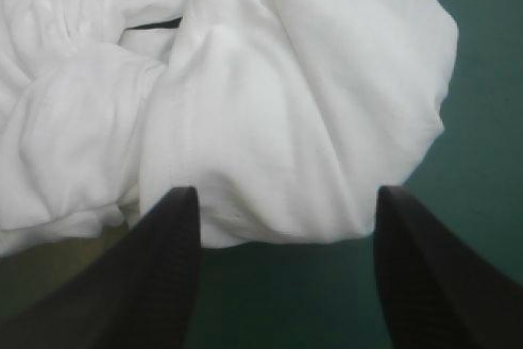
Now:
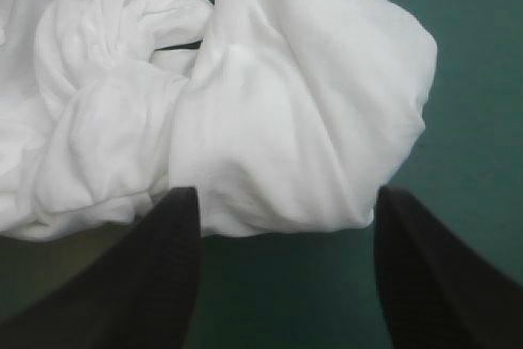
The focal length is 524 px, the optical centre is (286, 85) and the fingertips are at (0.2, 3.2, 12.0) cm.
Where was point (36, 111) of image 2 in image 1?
out of view
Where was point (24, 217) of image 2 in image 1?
out of view
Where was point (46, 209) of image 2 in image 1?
out of view
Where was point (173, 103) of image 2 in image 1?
[145, 98]
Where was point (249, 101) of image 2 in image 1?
[236, 96]
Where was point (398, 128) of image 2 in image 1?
[412, 131]
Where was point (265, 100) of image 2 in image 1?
[255, 95]
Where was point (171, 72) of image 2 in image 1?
[145, 57]
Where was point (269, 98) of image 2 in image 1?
[260, 92]
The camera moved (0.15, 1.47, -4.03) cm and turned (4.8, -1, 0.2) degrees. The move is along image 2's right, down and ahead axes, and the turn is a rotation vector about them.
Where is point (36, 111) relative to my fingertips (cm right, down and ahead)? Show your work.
Same point in image 1: out of view, so can't triangulate
Depth by eye: about 28.8 cm
Right of the camera = (x - centre x) * depth / focal length = (36 - 286) * 28.8 / 524 = -13.7 cm
Down from the camera = (y - centre y) * depth / focal length = (111 - 85) * 28.8 / 524 = 1.4 cm
Offset = (right, down, depth) - fingertips = (-13.7, 1.4, 28.8) - (0.2, 3.2, 12.0) = (-13.9, -1.8, 16.8) cm
Would the fingertips close on that exact spot? no
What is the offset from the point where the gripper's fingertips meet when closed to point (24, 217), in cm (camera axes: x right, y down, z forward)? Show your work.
Same point in image 1: out of view, so can't triangulate
Depth by eye: about 25.6 cm
Right of the camera: about -12.6 cm
Down from the camera: about 6.4 cm
Offset = (right, down, depth) - fingertips = (-12.6, 6.4, 25.6) - (0.2, 3.2, 12.0) = (-12.8, 3.2, 13.6) cm
Would the fingertips close on that exact spot? no
